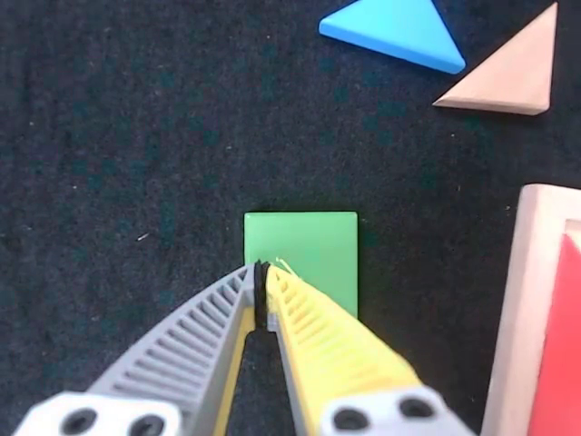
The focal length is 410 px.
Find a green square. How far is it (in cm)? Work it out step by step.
Pixel: (300, 251)
Endpoints: (245, 264), (358, 264)
Apparent size = 358 - 245 = 113 px
Real size ≈ 3.5 cm
Distance from the camera = focal length * real size / apparent size = 410 * 3.5 / 113 = 12.7 cm
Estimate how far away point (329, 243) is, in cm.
12.7
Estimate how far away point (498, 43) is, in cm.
13.4
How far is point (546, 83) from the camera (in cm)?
12.8
